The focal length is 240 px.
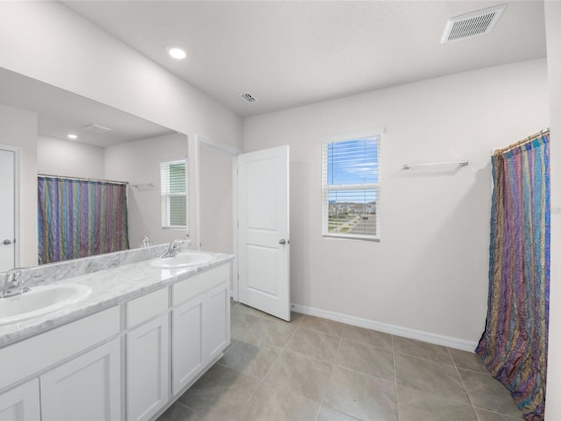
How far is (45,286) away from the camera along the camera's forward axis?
4.12ft

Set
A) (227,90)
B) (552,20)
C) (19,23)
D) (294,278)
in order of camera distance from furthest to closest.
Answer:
(294,278) → (227,90) → (19,23) → (552,20)

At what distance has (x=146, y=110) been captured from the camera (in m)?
1.88

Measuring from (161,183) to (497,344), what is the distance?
3.13 m

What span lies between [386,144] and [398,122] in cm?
25

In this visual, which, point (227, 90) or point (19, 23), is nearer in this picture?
point (19, 23)

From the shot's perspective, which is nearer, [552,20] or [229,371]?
[552,20]

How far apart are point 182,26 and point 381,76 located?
1.80 m

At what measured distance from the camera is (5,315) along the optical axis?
1045 millimetres

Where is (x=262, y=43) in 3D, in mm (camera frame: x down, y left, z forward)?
(-1278, 148, 1816)

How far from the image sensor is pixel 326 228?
9.47 feet

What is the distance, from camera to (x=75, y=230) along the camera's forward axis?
1.48 metres

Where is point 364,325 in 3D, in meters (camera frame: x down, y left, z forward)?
(1.27, -0.92, 2.67)

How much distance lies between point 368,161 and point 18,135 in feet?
9.25

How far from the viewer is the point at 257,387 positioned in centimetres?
173

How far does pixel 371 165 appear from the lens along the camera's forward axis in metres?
2.67

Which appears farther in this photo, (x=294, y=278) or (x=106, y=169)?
(x=294, y=278)

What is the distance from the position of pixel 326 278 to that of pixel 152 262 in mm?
1909

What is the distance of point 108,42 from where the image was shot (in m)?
1.61

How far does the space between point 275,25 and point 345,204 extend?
6.08ft

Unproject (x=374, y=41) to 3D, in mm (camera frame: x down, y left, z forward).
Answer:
(-1276, -702, 1834)

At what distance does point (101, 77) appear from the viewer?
1562 millimetres

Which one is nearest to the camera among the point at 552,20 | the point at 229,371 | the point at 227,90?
the point at 552,20
